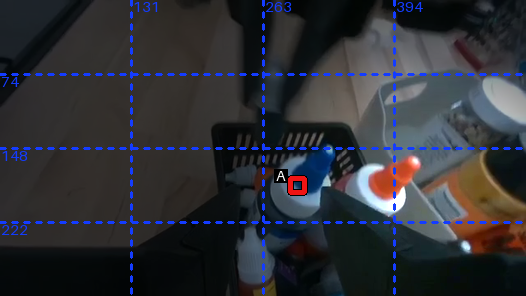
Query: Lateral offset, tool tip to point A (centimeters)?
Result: right by 0.6 cm
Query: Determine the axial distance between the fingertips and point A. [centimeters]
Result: 1.3 cm
